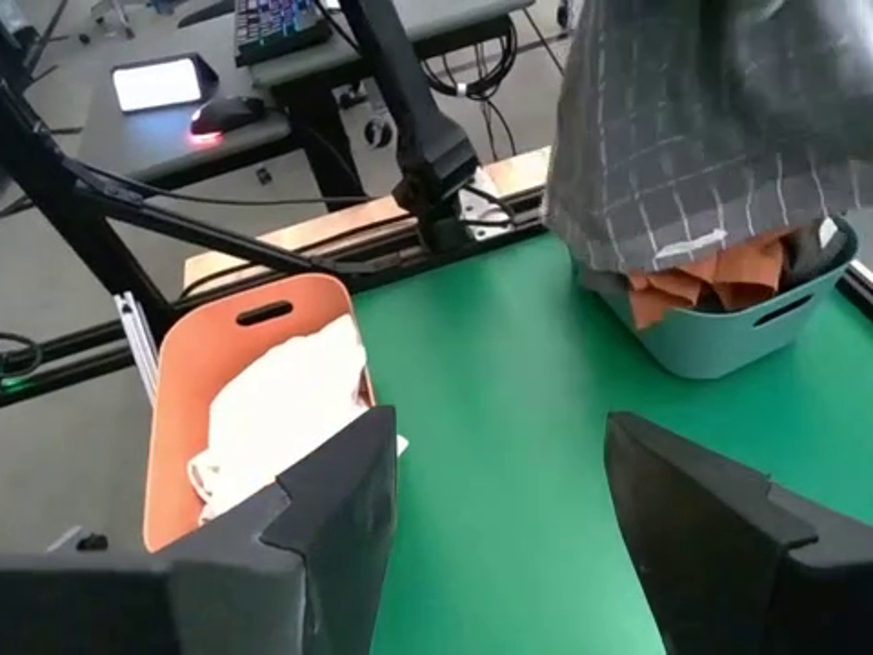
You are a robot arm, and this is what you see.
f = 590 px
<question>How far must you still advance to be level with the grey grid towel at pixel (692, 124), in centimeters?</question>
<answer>35.1 cm</answer>
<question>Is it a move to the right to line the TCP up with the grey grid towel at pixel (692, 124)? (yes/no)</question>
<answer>Yes</answer>
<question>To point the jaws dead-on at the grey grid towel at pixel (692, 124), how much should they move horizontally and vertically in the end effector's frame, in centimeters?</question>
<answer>Right by 16.4 cm and up by 4.7 cm</answer>
